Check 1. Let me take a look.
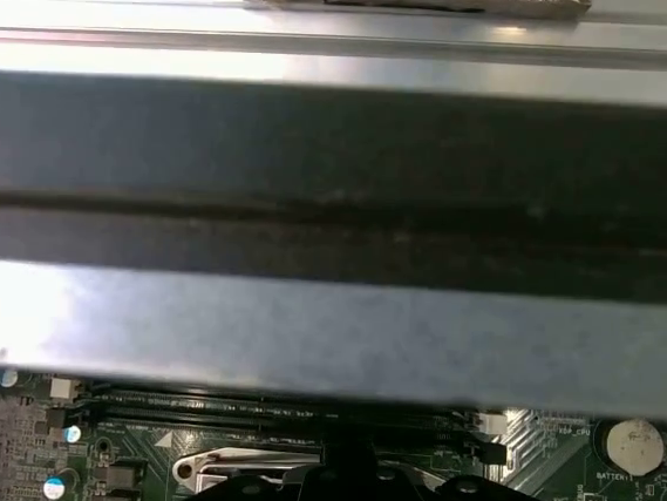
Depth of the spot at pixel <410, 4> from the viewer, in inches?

9.0

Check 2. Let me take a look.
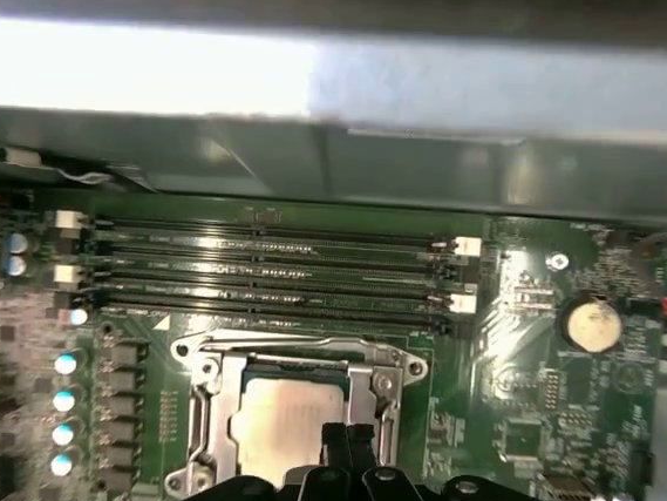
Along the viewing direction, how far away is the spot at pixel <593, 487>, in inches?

7.2

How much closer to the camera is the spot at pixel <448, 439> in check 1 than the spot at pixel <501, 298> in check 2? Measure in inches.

1.1

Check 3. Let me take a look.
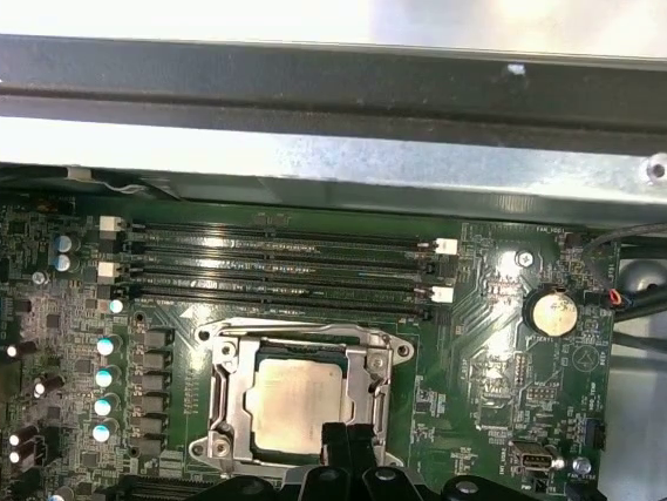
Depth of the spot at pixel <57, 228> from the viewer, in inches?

8.6

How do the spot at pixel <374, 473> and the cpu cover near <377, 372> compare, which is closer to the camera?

spot at pixel <374, 473>

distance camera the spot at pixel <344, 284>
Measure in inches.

8.5

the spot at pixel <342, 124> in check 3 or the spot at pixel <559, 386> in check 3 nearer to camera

spot at pixel <342, 124> in check 3

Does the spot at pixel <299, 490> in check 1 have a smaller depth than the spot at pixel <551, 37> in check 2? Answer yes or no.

no

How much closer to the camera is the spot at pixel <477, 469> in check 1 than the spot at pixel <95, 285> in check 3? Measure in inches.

2.3

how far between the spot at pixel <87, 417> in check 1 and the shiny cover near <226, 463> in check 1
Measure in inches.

2.1

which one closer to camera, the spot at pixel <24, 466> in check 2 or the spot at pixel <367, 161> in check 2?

spot at pixel <367, 161> in check 2

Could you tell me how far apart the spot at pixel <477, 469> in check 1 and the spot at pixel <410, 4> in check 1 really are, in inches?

8.1

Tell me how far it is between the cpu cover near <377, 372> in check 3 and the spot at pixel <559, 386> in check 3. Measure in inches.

3.4

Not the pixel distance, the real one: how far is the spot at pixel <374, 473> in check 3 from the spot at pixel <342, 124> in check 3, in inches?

3.5

